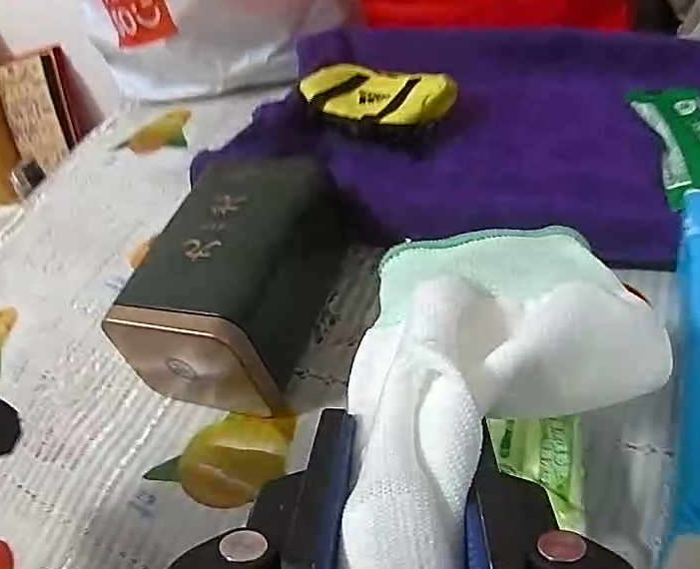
Determine the distance from pixel 463,499 to pixel 27,231. Measure in millimetres.
Answer: ~497 millimeters
Not the pixel distance, the real one: how far is pixel 245,466 from pixel 296,524 in millimetres?
Answer: ~199 millimeters
What distance is pixel 245,466 from the camera at in millimetres?
Answer: ~273 millimeters
Is the camera more than 200 millimeters away from pixel 296,524? Reply YES or NO.
Answer: NO
Compare pixel 261,376 with pixel 343,332: which one is closer to the camera?
Answer: pixel 261,376
